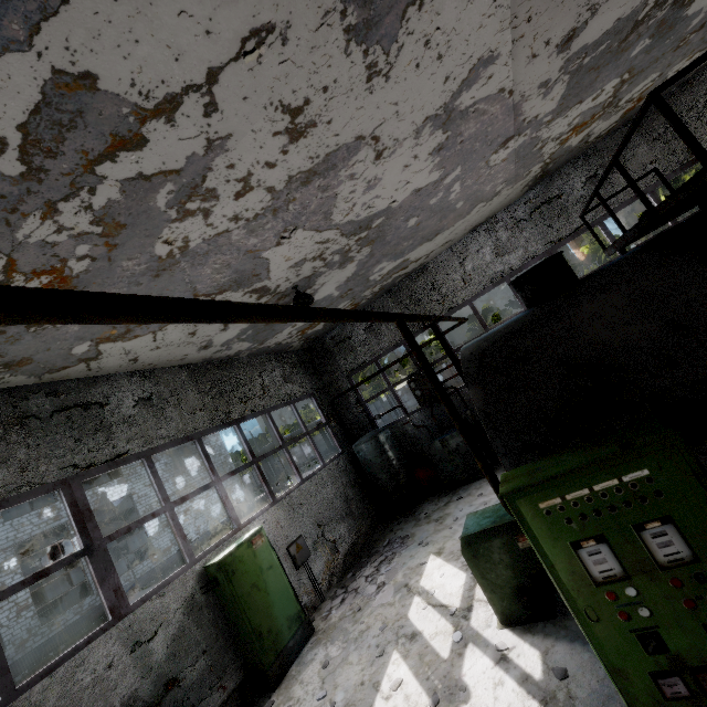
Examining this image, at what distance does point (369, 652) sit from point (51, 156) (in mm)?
8030

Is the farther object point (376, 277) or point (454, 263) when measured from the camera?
point (454, 263)

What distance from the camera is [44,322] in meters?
1.20

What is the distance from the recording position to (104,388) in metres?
7.29

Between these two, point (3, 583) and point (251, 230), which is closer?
point (251, 230)

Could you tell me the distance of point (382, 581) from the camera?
26.6 feet

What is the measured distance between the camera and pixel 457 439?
11.1 m

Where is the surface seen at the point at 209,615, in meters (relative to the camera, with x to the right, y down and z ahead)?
(-2.72, 4.95, 6.67)

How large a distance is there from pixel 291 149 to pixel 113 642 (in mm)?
7650

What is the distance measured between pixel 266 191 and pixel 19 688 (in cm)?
727

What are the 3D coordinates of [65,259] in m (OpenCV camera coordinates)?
(-3.42, -1.12, 4.21)

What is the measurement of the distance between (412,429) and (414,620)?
694 cm

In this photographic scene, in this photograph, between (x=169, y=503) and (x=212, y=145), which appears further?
(x=169, y=503)

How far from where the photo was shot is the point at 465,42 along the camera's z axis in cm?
430

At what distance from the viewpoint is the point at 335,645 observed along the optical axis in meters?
6.77

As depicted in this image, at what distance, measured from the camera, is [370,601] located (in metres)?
7.61

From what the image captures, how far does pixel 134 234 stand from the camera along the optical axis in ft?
14.4

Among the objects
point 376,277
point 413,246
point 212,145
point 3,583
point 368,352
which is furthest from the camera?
point 3,583

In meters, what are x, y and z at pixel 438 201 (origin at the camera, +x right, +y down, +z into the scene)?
(1.93, -3.46, 8.05)

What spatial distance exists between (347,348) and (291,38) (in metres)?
10.8

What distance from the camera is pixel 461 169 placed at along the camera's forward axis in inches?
284

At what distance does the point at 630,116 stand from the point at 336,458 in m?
13.0

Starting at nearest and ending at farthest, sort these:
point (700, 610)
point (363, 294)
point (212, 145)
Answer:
point (700, 610), point (212, 145), point (363, 294)
